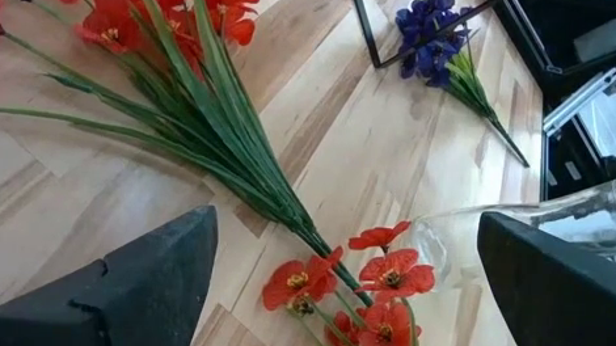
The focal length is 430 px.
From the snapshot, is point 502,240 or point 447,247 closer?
point 502,240

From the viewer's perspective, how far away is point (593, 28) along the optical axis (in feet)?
2.236

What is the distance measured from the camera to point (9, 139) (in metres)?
0.163

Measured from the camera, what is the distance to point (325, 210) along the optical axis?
0.272 m

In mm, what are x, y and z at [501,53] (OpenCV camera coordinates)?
(297, -185, 638)

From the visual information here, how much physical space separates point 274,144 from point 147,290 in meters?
0.189

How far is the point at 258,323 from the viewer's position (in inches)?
8.47

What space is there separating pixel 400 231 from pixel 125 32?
0.566 ft

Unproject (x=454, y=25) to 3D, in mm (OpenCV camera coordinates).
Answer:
(114, -115, 323)

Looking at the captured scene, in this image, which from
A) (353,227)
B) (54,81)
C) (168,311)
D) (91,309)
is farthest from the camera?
(353,227)

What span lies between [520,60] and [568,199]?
520 mm

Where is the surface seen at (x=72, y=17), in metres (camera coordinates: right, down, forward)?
(-0.106, -0.070, 0.189)

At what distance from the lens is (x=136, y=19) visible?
17.9 centimetres

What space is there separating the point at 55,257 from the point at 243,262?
0.280 feet

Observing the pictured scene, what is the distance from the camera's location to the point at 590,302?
7.1 centimetres

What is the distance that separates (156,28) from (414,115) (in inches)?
10.51

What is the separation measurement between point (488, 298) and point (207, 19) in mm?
340

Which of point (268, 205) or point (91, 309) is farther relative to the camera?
point (268, 205)

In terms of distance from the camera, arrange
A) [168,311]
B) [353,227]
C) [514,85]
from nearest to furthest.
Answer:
[168,311] → [353,227] → [514,85]

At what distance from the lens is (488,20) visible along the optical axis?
2.118 feet

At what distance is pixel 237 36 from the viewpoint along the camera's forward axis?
9.56 inches

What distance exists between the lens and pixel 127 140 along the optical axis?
0.195 m

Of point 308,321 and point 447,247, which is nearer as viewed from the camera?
point 308,321
